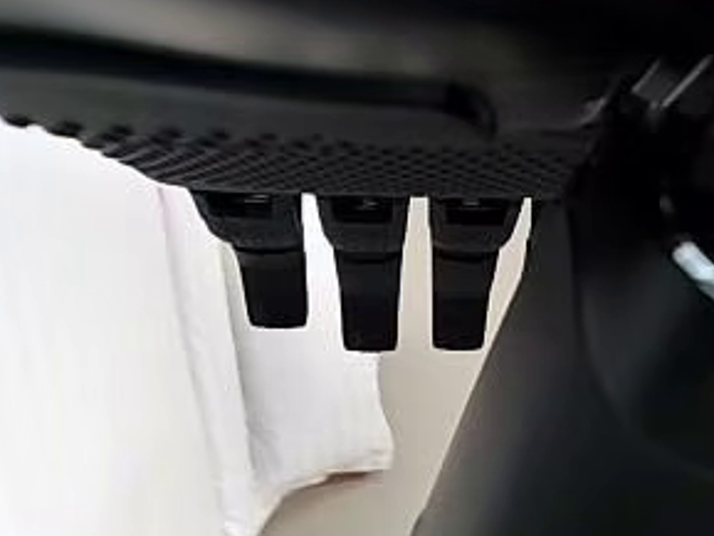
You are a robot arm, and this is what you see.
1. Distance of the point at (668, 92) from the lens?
65 millimetres
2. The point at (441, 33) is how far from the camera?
60 millimetres
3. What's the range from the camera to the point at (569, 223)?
71 millimetres
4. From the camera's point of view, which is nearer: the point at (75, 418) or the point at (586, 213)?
the point at (586, 213)
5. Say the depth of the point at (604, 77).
64 millimetres
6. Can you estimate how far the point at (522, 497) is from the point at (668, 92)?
41 millimetres
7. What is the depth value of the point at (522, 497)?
74 millimetres
